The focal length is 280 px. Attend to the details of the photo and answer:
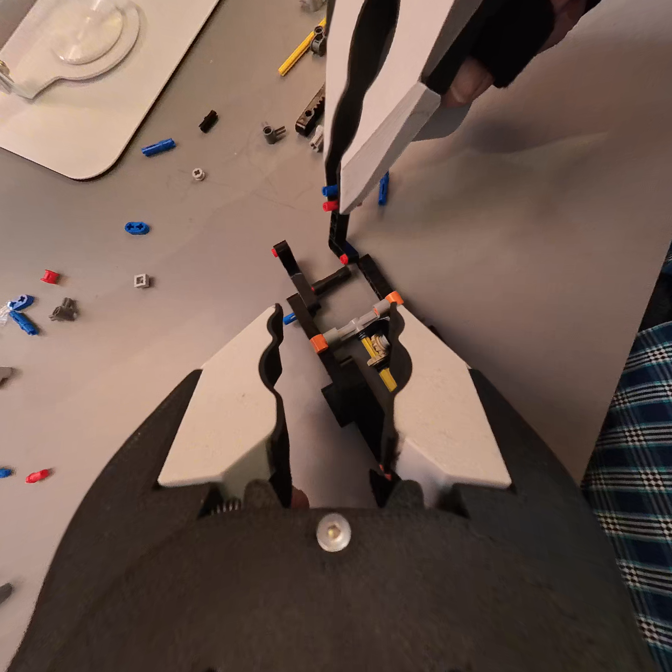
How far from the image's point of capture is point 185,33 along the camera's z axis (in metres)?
0.222

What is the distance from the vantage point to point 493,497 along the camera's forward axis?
0.190 ft

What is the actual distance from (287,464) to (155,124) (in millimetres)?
263

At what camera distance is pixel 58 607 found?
44 mm

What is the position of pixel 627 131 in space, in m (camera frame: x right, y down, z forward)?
(0.174, -0.122, 0.169)

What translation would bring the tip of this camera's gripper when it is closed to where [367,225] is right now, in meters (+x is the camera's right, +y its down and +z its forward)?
(0.020, -0.055, 0.027)

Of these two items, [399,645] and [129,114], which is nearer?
[399,645]

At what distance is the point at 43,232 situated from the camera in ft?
0.683

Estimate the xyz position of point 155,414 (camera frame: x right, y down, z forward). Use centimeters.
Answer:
(-4.8, 2.1, 7.6)

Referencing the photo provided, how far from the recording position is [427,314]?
0.165m

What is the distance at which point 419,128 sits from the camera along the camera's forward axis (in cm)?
11.3

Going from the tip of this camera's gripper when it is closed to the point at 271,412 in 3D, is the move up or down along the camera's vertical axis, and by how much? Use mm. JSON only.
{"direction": "down", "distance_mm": 36}

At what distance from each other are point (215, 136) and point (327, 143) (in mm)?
122

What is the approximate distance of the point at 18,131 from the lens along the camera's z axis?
225 mm

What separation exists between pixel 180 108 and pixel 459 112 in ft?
0.674

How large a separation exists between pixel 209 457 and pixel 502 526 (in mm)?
62

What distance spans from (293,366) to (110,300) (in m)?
0.137

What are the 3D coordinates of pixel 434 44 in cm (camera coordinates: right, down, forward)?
(3.2, -9.3, 9.0)

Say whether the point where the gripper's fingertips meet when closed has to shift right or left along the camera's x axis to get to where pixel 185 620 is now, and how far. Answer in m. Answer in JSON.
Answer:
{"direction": "left", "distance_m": 0.021}

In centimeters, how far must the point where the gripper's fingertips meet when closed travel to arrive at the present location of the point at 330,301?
2.2

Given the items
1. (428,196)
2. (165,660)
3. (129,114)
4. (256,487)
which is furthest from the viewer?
(129,114)

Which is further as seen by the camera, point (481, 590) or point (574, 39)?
point (574, 39)

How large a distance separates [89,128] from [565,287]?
0.349 m

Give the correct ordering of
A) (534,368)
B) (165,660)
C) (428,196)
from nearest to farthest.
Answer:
1. (165,660)
2. (534,368)
3. (428,196)

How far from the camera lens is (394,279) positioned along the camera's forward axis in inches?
6.71

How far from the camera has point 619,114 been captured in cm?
17.1
